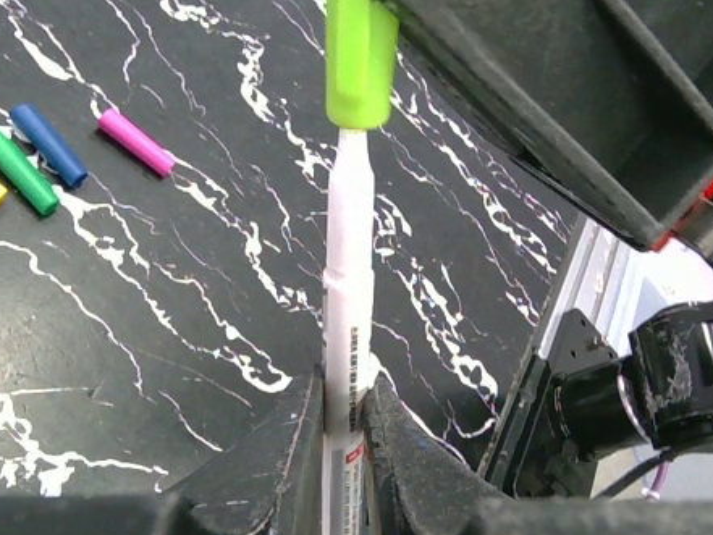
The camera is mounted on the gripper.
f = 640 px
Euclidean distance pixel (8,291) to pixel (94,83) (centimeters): 13
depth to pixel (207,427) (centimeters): 30
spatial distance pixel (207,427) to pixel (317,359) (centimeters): 8
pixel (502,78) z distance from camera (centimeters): 10
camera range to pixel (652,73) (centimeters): 12
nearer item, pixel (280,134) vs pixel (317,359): pixel (317,359)
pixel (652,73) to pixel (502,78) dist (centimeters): 3
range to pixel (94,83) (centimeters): 34
